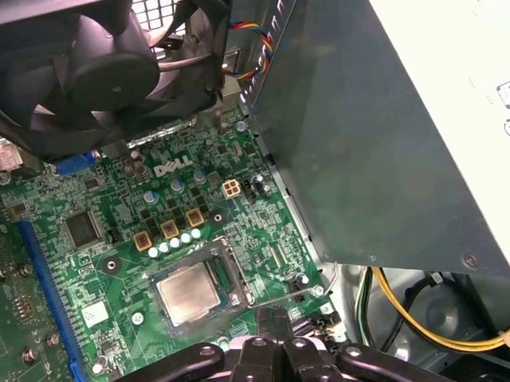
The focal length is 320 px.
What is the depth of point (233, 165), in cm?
23.1
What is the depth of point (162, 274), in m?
0.20
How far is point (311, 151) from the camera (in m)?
0.18
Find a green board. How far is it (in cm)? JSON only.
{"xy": [259, 228], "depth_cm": 22.6}
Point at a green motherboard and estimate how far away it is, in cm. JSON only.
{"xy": [114, 223], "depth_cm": 20.8}
